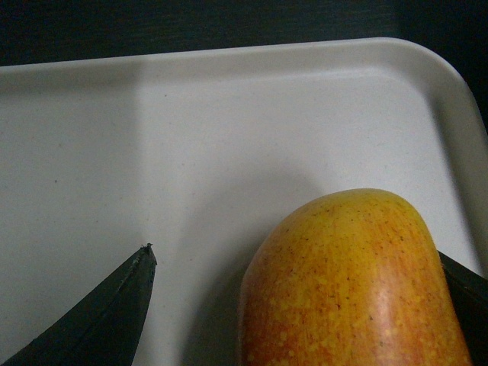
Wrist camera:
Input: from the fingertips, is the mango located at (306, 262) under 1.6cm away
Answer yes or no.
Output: No
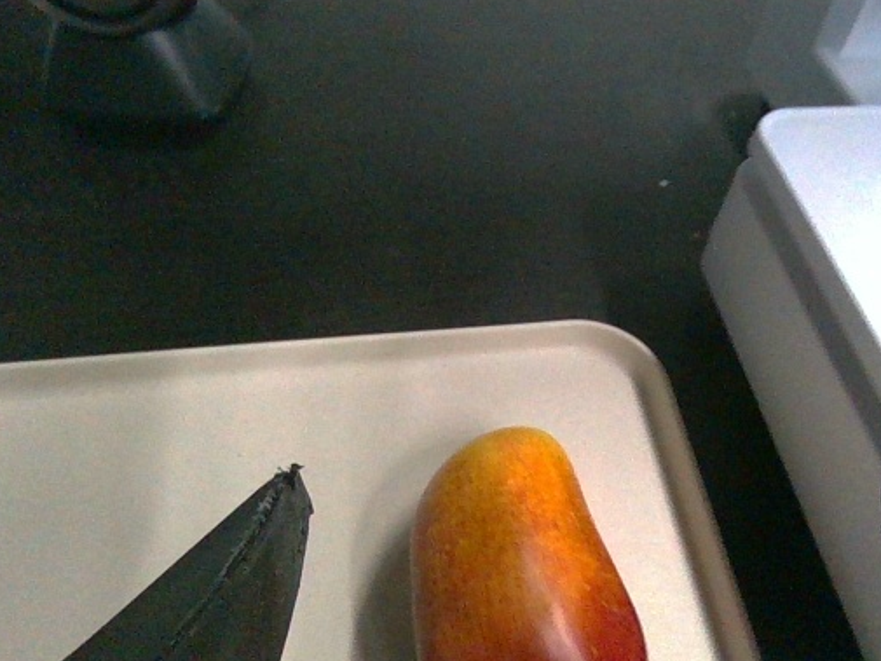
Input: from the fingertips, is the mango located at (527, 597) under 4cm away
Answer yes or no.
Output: No
